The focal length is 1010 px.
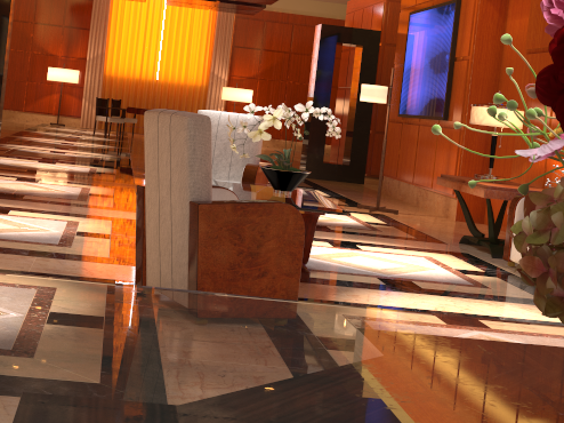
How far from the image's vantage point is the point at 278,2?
2755 centimetres

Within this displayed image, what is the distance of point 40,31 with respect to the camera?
2659 centimetres

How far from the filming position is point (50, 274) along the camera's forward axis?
5461 millimetres

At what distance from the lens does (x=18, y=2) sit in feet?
86.7

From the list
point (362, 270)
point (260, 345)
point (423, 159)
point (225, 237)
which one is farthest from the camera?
point (423, 159)

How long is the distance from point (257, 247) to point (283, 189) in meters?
1.90

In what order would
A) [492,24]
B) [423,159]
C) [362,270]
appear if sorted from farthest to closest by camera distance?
[423,159]
[492,24]
[362,270]

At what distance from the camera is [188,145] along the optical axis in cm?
452

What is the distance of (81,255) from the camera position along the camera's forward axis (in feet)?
20.4

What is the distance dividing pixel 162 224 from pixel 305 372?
3.80m

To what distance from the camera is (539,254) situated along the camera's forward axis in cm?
80

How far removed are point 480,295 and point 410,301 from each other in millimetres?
734

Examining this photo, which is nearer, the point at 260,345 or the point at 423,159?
the point at 260,345

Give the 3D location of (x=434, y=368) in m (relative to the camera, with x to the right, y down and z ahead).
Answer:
(0.17, 0.17, 1.18)

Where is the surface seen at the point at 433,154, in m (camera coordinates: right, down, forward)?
(1.86, -0.70, 12.62)

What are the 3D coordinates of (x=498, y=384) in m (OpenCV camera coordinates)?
(0.23, 0.19, 1.14)

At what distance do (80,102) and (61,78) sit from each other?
1.38 metres

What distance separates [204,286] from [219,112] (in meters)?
3.71

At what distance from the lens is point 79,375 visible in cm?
96

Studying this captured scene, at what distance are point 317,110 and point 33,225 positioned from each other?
7.37 feet

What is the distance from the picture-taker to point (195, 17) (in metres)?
27.1

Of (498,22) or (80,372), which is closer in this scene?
(80,372)
